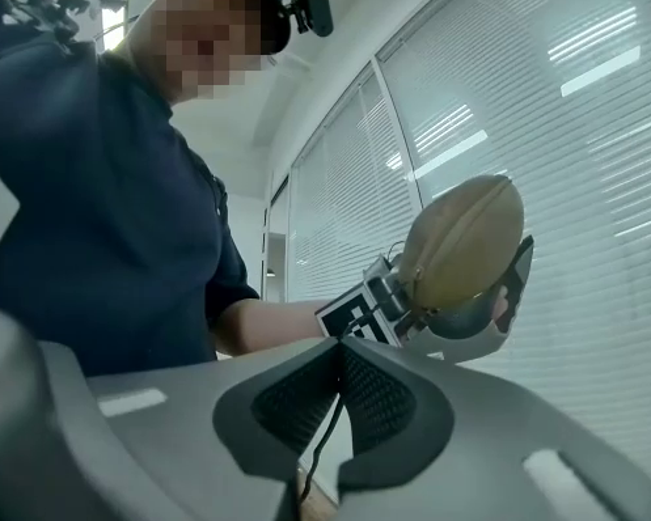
Judging by eye, point column 334, row 214 is 95.6 cm from the camera.
Of the pair point column 482, row 135 and point column 274, row 92, the one farther out is point column 274, row 92.
Judging by eye, point column 320, row 87 is 122.0 cm from the camera.
Measured from the camera, the farther of point column 490, row 115 and point column 370, row 189 is point column 370, row 189.
